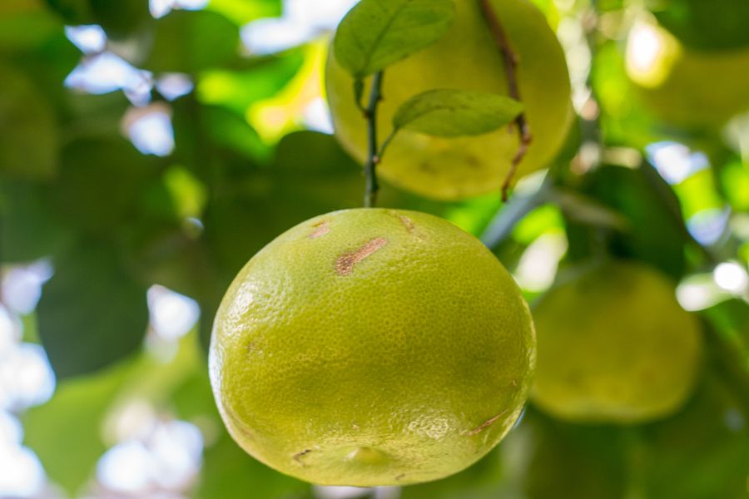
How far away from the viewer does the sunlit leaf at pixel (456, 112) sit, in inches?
16 in

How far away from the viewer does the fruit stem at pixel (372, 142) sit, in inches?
16 in

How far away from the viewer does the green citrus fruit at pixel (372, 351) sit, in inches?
14 in

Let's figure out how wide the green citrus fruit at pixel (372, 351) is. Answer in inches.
3 in

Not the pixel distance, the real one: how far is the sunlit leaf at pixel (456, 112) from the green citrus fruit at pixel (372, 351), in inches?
4 in

